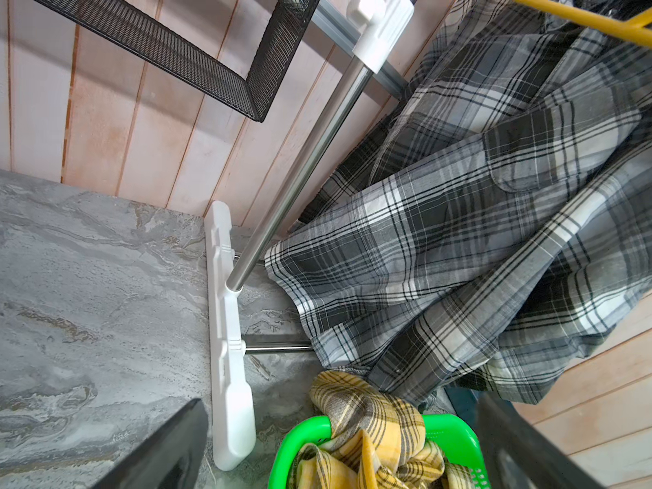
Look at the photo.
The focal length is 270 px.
Is pixel (321, 99) more distant from the camera than 8 inches? Answer yes or no.
yes
Is pixel (429, 289) more distant from the camera than 20 inches? Answer yes or no.
no
Is pixel (514, 384) more distant from the camera than 7 inches? Answer yes or no.
yes
Is pixel (123, 241) more distant from the camera than 7.1 inches? Answer yes or no.
yes
Is pixel (582, 375) more distant from the camera than 10 inches? Answer yes or no.
yes
Is pixel (224, 375) more distant from the camera than 8 inches? Answer yes or no.
yes
Camera-to-pixel (463, 215) range? A rough figure will do.
12 inches
